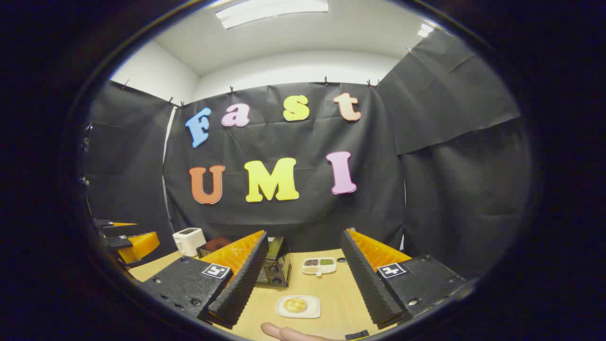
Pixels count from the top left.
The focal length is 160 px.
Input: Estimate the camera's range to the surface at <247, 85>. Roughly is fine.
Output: Around 1105mm
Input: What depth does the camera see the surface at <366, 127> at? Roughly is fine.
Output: Around 1003mm
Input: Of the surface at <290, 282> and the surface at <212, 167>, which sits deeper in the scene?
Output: The surface at <212, 167>
